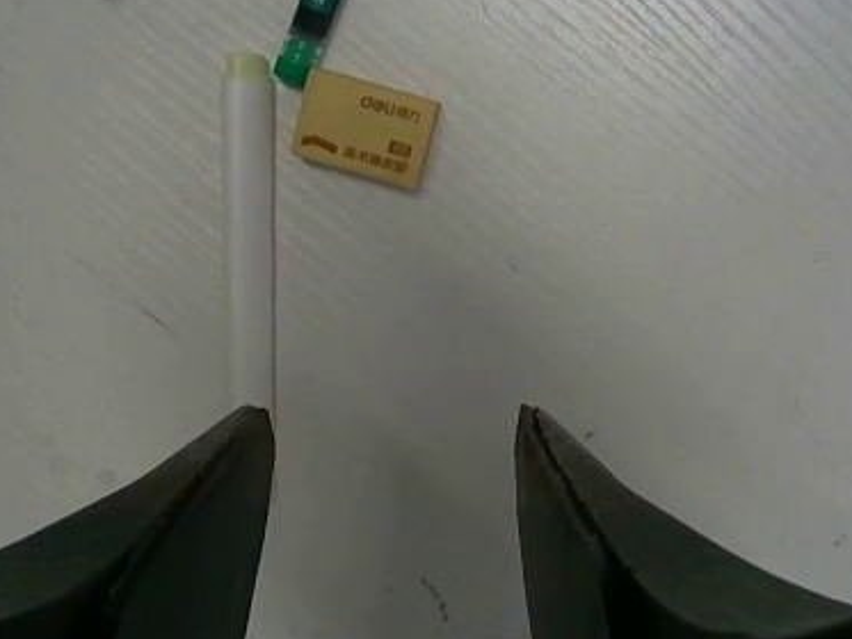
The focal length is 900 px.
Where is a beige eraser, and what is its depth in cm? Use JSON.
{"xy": [371, 131], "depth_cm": 21.8}
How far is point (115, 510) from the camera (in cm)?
9.9
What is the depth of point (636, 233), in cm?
22.9
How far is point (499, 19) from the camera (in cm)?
21.9
